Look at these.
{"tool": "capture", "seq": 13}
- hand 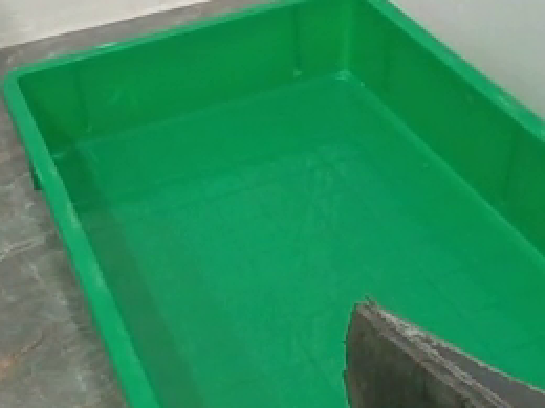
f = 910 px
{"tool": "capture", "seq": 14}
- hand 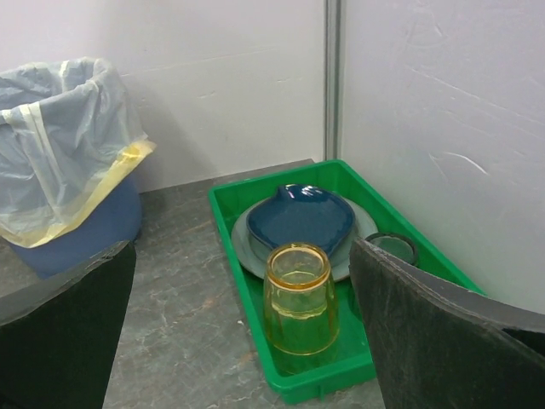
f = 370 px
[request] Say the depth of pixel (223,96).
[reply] 0.694 m
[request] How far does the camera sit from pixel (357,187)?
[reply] 0.608 m
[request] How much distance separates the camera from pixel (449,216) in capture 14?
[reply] 0.480 m
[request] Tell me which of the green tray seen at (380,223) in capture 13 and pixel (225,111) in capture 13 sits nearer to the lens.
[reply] The green tray seen at (380,223) in capture 13
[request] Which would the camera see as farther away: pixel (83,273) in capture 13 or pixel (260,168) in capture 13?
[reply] Pixel (260,168) in capture 13
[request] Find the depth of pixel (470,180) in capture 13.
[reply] 0.539 m
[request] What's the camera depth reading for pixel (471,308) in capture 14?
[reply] 0.080 m
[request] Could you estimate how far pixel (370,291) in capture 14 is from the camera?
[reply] 0.128 m
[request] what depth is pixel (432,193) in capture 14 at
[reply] 0.506 m
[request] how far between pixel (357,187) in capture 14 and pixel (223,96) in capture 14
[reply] 0.303 m
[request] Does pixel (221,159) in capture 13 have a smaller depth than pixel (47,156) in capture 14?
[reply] No
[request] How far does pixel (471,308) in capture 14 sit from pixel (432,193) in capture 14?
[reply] 0.460 m
